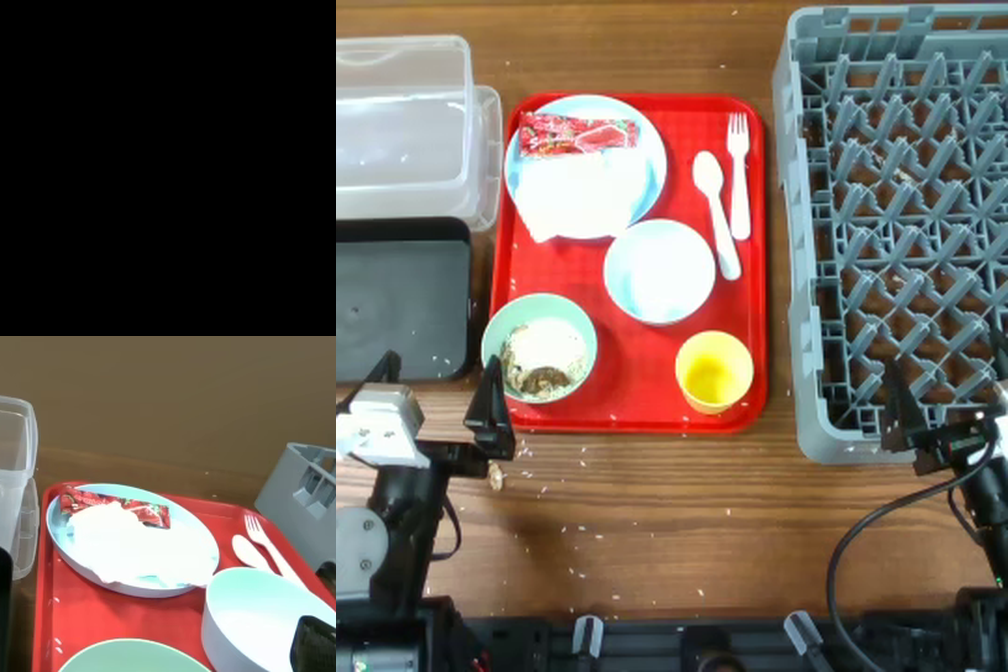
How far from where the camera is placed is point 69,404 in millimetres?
577

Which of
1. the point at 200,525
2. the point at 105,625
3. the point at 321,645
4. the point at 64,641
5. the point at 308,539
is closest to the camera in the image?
the point at 321,645

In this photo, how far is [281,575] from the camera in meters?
0.463

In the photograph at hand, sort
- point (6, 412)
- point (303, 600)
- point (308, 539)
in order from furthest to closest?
point (308, 539), point (6, 412), point (303, 600)

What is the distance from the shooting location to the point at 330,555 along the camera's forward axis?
0.484 m

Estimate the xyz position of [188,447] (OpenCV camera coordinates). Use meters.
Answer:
(0.031, -0.092, 0.670)

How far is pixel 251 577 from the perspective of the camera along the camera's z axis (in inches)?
14.89

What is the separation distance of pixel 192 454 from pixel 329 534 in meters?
0.263

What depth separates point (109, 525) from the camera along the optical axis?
43.8 centimetres

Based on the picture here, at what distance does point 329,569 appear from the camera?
48.7 centimetres

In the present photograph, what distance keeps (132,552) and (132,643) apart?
15.9 cm

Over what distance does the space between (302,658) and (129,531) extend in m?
0.352

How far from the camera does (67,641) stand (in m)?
0.297

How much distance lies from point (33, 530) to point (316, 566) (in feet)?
1.069

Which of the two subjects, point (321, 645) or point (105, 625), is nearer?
point (321, 645)

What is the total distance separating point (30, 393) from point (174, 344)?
22.0cm

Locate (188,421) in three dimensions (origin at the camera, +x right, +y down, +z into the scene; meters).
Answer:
(0.030, -0.130, 0.647)

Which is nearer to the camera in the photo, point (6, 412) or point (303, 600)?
point (303, 600)

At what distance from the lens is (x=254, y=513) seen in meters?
0.559

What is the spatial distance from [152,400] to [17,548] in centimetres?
34.2

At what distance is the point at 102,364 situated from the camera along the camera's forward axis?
1.847 ft

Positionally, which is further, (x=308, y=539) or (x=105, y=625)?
(x=308, y=539)

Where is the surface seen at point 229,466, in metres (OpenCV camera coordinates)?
(0.101, -0.065, 0.711)
